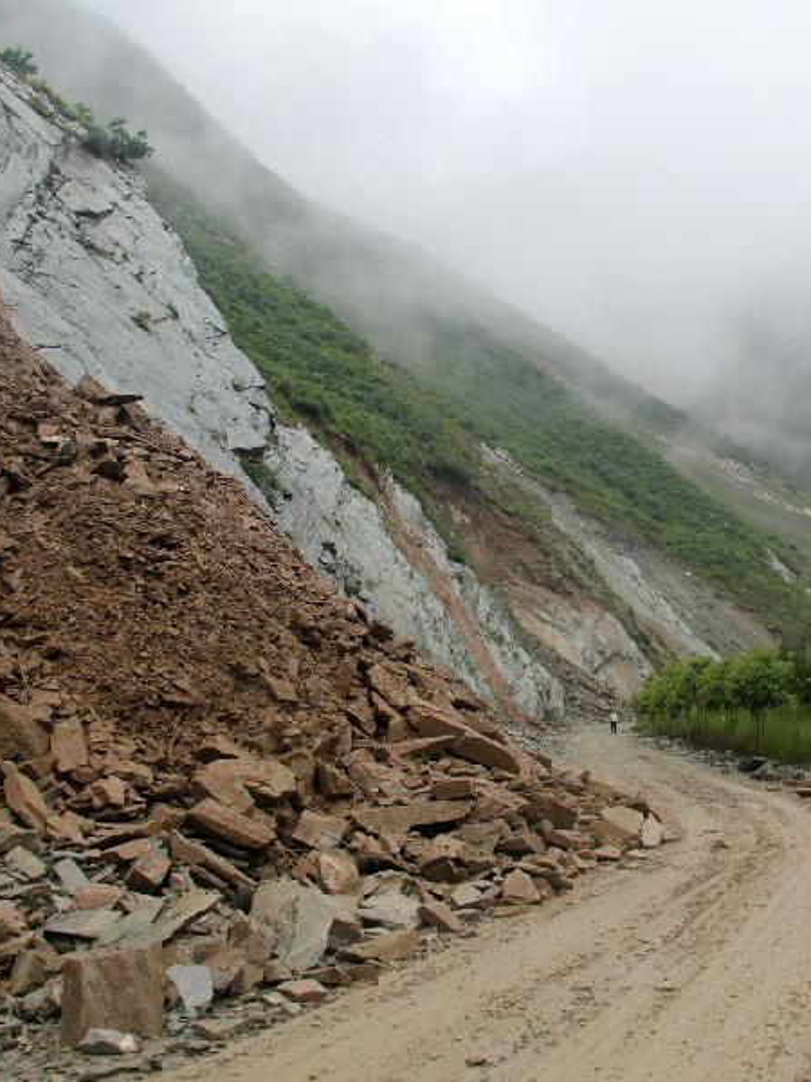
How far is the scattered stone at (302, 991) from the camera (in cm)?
664.5
